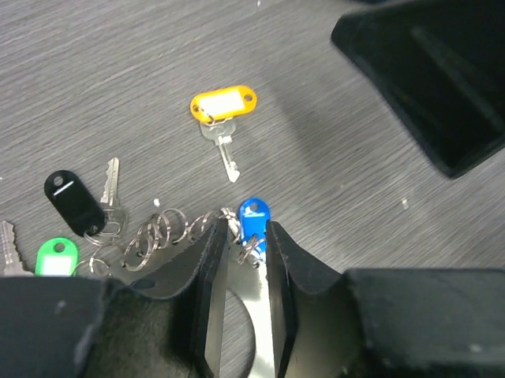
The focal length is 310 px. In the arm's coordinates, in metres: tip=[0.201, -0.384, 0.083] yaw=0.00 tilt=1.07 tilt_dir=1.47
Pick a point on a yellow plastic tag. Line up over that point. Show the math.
Yellow plastic tag: pixel (226, 102)
Where the gripper would land: (229, 234)
Offset right in the picture ≈ -0.004 m
Offset up in the picture ≈ 0.092 m
Picture right, in the arm's axes = (cos(yaw), sin(yaw)) = (cos(0.00), sin(0.00)) = (1.000, 0.000)
Picture up, in the arm's axes = (-sin(yaw), cos(yaw)) = (0.000, 1.000)
Move = offset right × picture right + offset up × picture up = -0.004 × (1.000, 0.000) + 0.092 × (0.000, 1.000) = (-0.004, 0.092) m
Goal = tip + move = (0.201, -0.384) + (-0.004, 0.092) = (0.197, -0.292) m
Length of the move = √((-0.004)² + 0.092²) = 0.092 m
Already lined up (within 0.02 m)? 0.092 ≥ 0.02, so no
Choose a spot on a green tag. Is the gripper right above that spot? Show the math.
Green tag: pixel (58, 253)
Where the gripper would land: (229, 234)
Offset right in the picture ≈ -0.105 m
Offset up in the picture ≈ -0.012 m
Picture right, in the arm's axes = (cos(yaw), sin(yaw)) = (cos(0.00), sin(0.00)) = (1.000, 0.000)
Picture up, in the arm's axes = (-sin(yaw), cos(yaw)) = (0.000, 1.000)
Move = offset right × picture right + offset up × picture up = -0.105 × (1.000, 0.000) + (-0.012) × (0.000, 1.000) = (-0.105, -0.012) m
Goal = tip + move = (0.201, -0.384) + (-0.105, -0.012) = (0.096, -0.396) m
Length of the move = √((-0.105)² + (-0.012)²) = 0.106 m
Lined up (within 0.02 m)? 0.106 ≥ 0.02, so no
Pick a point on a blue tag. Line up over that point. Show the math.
Blue tag: pixel (255, 210)
Where the gripper would land: (229, 234)
Offset right in the picture ≈ 0.018 m
Offset up in the picture ≈ 0.017 m
Picture right, in the arm's axes = (cos(yaw), sin(yaw)) = (cos(0.00), sin(0.00)) = (1.000, 0.000)
Picture up, in the arm's axes = (-sin(yaw), cos(yaw)) = (0.000, 1.000)
Move = offset right × picture right + offset up × picture up = 0.018 × (1.000, 0.000) + 0.017 × (0.000, 1.000) = (0.018, 0.017) m
Goal = tip + move = (0.201, -0.384) + (0.018, 0.017) = (0.219, -0.367) m
Length of the move = √(0.018² + 0.017²) = 0.025 m
Already lined up (within 0.02 m)? 0.025 ≥ 0.02, so no
